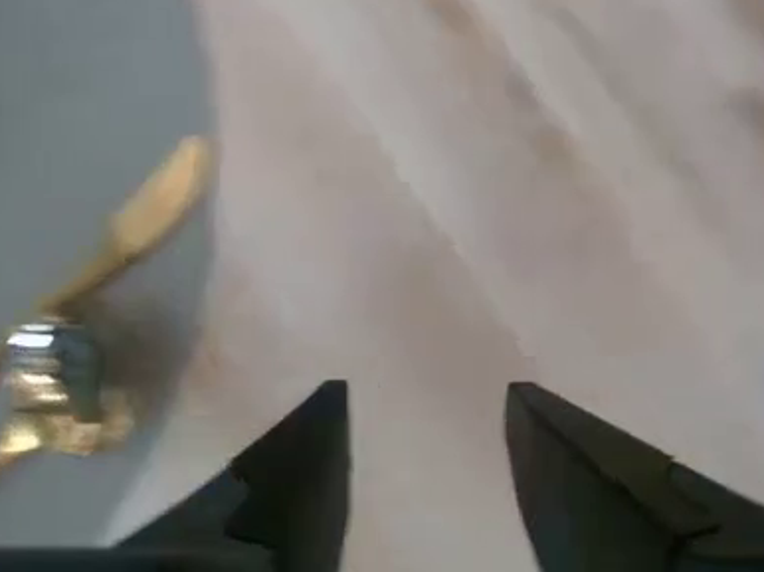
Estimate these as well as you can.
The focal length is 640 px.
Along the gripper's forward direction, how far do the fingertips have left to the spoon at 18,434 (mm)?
81 mm

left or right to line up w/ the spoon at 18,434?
left

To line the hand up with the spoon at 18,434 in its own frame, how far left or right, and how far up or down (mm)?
125 mm to the left, 56 mm down

